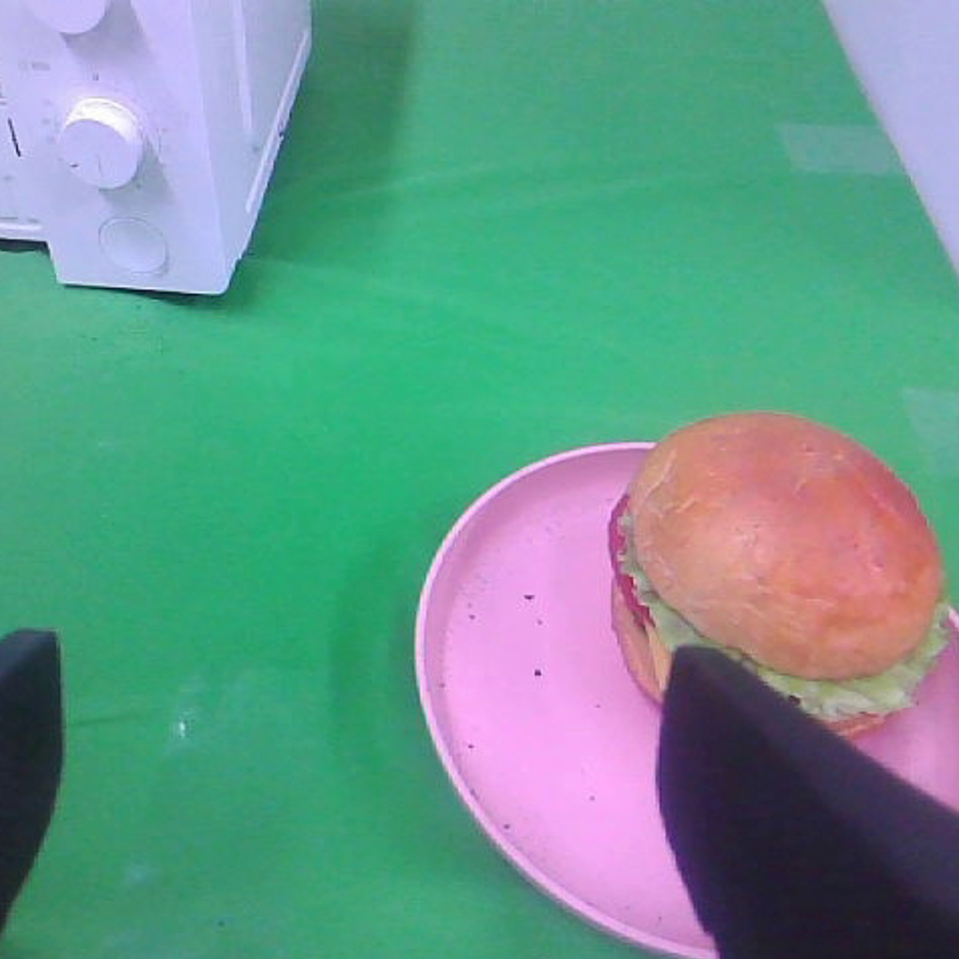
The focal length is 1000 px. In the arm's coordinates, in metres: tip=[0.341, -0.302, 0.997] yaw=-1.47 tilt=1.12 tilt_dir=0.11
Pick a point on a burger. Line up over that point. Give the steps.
Burger: pixel (779, 561)
Spot straight below the gripper: below the picture
Error right in the picture ≈ 0.140 m
Error up in the picture ≈ 0.144 m
Picture right, in the arm's axes = (cos(yaw), sin(yaw)) = (cos(-1.47), sin(-1.47)) = (0.101, -0.995)
Picture up, in the arm's axes = (-sin(yaw), cos(yaw)) = (0.995, 0.101)
Move = error right · picture right + error up · picture up = 0.140 · (0.101, -0.995) + 0.144 · (0.995, 0.101) = (0.157, -0.125) m
Target = tip + move = (0.341, -0.302) + (0.157, -0.125) = (0.498, -0.427) m
Length of the move = √(0.157² + (-0.125)²) = 0.201 m
Already lined up (within 0.02 m)? 0.201 ≥ 0.02, so no
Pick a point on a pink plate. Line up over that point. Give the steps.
Pink plate: pixel (535, 702)
Spot straight below the gripper: below the picture
Error right in the picture ≈ 0.069 m
Error up in the picture ≈ 0.140 m
Picture right, in the arm's axes = (cos(yaw), sin(yaw)) = (cos(-1.47), sin(-1.47)) = (0.101, -0.995)
Picture up, in the arm's axes = (-sin(yaw), cos(yaw)) = (0.995, 0.101)
Move = error right · picture right + error up · picture up = 0.069 · (0.101, -0.995) + 0.140 · (0.995, 0.101) = (0.146, -0.055) m
Target = tip + move = (0.341, -0.302) + (0.146, -0.055) = (0.487, -0.357) m
Length of the move = √(0.146² + (-0.055)²) = 0.156 m
Already lined up (within 0.02 m)? 0.156 ≥ 0.02, so no
